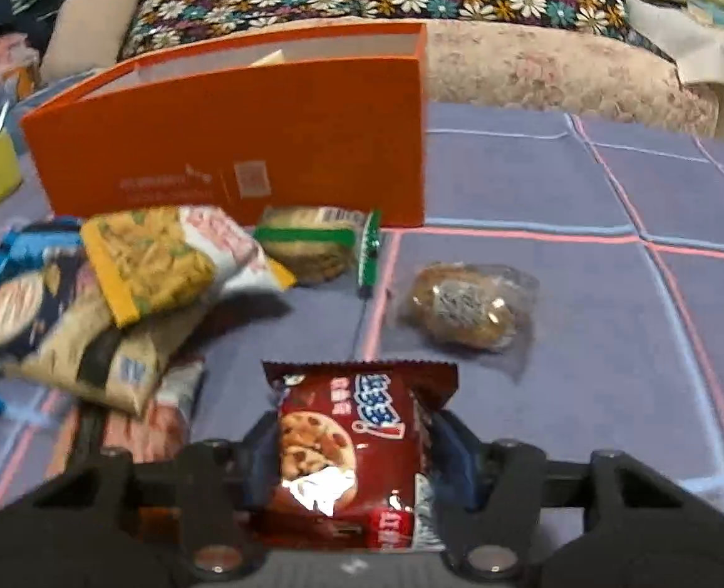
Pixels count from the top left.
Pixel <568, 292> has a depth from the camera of 0.223 m.
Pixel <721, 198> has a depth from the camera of 0.301 m.
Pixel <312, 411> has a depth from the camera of 0.132 m.
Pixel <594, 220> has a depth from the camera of 0.276 m.
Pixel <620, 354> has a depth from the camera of 0.188 m.
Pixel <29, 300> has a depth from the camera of 0.206 m.
